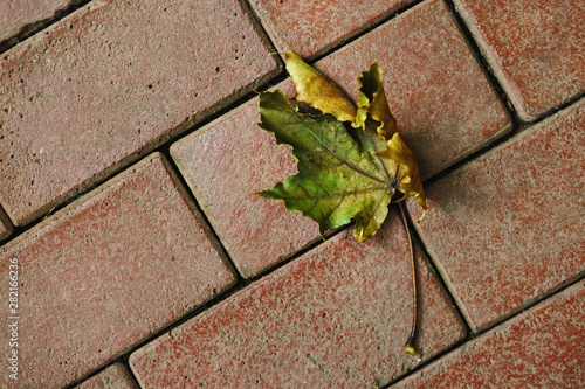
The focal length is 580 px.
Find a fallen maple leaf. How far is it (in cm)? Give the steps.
Position in the image: (341, 152)
Opposite edges: (287, 54), (383, 220)
Size in the image = sqrt((383 - 287)**2 + (220 - 54)**2) = 192 px
True size ~ 11.6 cm
Depth = focal length * true size / size in the image = 580 * 11.6 / 192 = 35.0 cm
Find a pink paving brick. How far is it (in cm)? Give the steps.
Position in the image: (310, 324)
Opposite edges: (132, 370), (441, 291)
Size in the image = sqrt((441 - 132)**2 + (370 - 291)**2) = 319 px
True size ~ 21.1 cm
Depth = focal length * true size / size in the image = 580 * 21.1 / 319 = 38.4 cm
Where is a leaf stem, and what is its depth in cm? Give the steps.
Position in the image: (414, 308)
Opposite edges: (403, 202), (414, 353)
Size in the image = sqrt((414 - 403)**2 + (353 - 202)**2) = 151 px
True size ~ 9.7 cm
Depth = focal length * true size / size in the image = 580 * 9.7 / 151 = 37.3 cm
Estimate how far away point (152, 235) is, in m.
0.388
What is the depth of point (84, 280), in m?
0.391
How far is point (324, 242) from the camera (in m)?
0.381
